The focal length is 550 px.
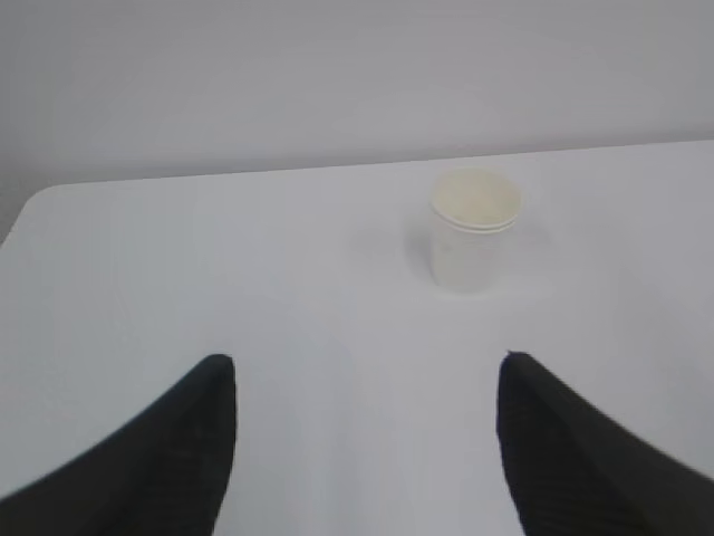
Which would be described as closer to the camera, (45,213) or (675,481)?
(675,481)

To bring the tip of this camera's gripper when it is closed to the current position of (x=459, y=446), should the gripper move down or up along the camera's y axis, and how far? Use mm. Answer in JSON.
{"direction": "down", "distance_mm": 93}

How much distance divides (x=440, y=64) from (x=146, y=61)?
0.274m

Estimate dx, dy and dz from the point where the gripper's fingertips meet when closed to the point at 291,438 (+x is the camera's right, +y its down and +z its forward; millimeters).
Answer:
(-46, 90, 248)

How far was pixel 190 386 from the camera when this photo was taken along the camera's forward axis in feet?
0.332

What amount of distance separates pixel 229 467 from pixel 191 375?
0.024 meters

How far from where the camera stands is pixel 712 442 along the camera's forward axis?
1.174 ft

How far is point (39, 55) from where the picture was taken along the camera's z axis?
49.4 centimetres

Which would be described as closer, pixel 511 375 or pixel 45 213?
pixel 511 375

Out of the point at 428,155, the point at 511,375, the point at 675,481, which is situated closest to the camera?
the point at 675,481

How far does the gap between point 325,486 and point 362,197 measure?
0.293 m

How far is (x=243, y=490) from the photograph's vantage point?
344 mm

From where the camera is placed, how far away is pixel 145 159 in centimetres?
59.0

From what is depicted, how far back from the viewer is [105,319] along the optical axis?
44.7 cm

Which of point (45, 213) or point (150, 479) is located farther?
point (45, 213)

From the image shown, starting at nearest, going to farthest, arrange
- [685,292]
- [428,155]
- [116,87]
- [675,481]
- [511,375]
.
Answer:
1. [675,481]
2. [511,375]
3. [685,292]
4. [116,87]
5. [428,155]

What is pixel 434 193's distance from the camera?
0.419 metres

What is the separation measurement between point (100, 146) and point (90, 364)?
25.7 cm

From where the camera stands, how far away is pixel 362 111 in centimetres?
56.6

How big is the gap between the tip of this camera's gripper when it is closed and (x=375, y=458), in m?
0.257

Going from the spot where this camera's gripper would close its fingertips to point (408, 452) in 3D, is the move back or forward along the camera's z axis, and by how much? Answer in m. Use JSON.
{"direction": "forward", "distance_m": 0.239}

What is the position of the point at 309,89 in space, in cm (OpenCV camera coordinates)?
(-4.7, -15.8, 54.2)

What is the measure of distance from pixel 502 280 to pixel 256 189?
26.6cm

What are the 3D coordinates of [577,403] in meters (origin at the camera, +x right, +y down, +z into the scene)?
(0.038, 0.026, 0.095)

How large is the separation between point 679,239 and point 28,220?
615mm

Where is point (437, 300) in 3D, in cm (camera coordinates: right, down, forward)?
(6.7, 4.2, 45.3)

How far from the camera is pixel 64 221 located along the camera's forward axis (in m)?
0.541
